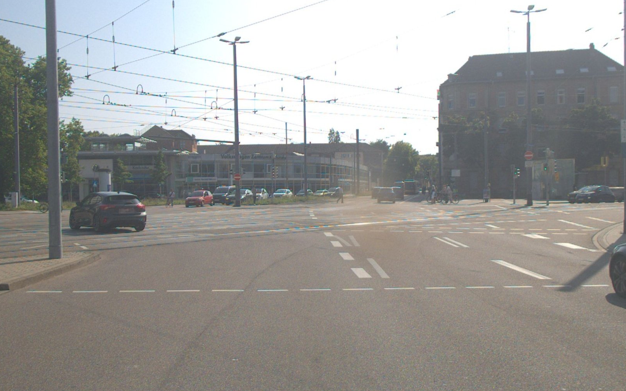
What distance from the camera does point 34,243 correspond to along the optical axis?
18.0 meters

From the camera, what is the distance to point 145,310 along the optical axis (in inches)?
315

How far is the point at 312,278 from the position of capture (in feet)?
37.0

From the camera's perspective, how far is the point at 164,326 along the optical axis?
23.2 ft

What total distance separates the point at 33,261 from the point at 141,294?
166 inches

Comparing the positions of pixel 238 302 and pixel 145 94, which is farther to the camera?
pixel 145 94

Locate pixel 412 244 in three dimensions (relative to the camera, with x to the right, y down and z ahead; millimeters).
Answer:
(2891, 1346, 18194)

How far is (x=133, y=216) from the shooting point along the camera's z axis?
2246 cm

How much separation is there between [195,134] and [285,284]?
46.4 m

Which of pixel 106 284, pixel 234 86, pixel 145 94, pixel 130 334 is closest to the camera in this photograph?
pixel 130 334

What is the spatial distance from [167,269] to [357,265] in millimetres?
3921

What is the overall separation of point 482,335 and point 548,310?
81.3 inches

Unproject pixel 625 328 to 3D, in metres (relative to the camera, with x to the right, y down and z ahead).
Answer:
(3.57, 1.45, 7.26)

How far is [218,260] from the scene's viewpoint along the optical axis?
45.6 feet

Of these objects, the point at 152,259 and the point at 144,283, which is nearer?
the point at 144,283

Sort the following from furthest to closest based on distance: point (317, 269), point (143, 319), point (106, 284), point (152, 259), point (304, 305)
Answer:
point (152, 259), point (317, 269), point (106, 284), point (304, 305), point (143, 319)

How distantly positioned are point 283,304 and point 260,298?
0.76m

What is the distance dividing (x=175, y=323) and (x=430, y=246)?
1095cm

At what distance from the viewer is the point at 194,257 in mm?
14242

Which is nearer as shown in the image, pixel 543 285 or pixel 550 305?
pixel 550 305

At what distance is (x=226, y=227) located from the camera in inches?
960

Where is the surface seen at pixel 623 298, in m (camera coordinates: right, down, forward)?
(4.60, 1.46, 9.40)

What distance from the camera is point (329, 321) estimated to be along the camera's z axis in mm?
7442
